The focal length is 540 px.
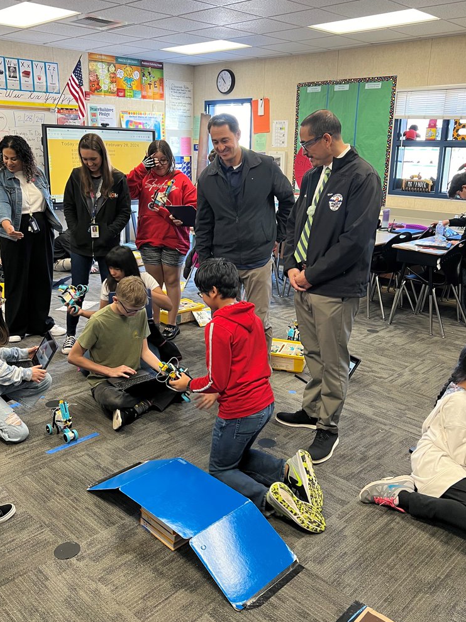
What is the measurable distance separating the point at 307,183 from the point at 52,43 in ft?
18.1

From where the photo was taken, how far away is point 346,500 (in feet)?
7.94

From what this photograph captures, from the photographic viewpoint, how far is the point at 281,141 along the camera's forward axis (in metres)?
7.74

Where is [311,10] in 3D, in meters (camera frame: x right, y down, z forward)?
(0.70, -2.69, 4.77)

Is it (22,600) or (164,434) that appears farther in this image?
(164,434)

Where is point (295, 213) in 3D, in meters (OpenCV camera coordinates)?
(0.33, -0.52, 2.87)

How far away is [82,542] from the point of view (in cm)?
212

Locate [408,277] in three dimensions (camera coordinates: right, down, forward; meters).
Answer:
(1.64, -0.32, 5.10)

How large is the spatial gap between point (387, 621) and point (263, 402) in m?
0.90

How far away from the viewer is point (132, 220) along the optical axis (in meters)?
7.95

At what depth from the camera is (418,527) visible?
7.45ft

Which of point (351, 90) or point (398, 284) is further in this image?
point (351, 90)

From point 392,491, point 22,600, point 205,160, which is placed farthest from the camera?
point 205,160

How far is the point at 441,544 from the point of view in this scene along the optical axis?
218cm

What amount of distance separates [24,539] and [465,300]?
4553 mm

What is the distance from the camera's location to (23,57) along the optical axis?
680 centimetres

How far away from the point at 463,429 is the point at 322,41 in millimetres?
5391

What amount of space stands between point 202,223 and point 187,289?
9.71ft

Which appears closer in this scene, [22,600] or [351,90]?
[22,600]

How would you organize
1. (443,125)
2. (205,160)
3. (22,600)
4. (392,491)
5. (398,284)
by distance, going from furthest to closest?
(205,160), (443,125), (398,284), (392,491), (22,600)

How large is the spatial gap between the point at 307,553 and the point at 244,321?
91 cm

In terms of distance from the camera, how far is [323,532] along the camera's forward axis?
221cm

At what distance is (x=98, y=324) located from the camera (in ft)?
9.97
